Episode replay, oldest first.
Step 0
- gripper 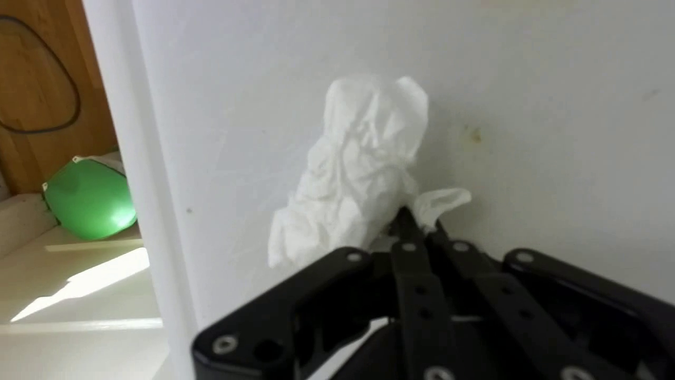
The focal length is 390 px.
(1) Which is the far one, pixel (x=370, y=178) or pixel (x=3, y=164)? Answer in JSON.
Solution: {"answer": "pixel (x=3, y=164)"}
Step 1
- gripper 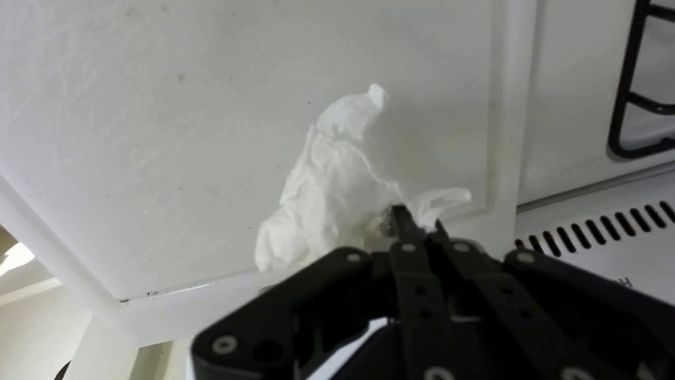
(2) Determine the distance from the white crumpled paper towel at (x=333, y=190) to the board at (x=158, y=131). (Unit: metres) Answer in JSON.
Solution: {"answer_m": 0.096}
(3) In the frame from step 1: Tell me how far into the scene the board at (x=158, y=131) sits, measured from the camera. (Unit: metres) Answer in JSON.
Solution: {"answer_m": 0.188}
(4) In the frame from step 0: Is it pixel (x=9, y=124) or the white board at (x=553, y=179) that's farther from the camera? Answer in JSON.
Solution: {"answer": "pixel (x=9, y=124)"}
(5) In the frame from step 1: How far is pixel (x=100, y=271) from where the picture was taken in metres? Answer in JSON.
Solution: {"answer_m": 0.237}
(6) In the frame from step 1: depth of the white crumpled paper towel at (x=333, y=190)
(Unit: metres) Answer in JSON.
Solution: {"answer_m": 0.154}
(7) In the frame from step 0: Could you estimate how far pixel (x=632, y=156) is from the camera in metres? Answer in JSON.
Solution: {"answer_m": 0.159}
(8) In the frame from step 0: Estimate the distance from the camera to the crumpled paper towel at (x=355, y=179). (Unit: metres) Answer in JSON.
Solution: {"answer_m": 0.148}
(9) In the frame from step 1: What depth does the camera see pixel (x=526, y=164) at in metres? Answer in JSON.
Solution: {"answer_m": 0.277}
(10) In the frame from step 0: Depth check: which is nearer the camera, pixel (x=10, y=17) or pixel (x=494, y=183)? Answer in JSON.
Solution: {"answer": "pixel (x=494, y=183)"}
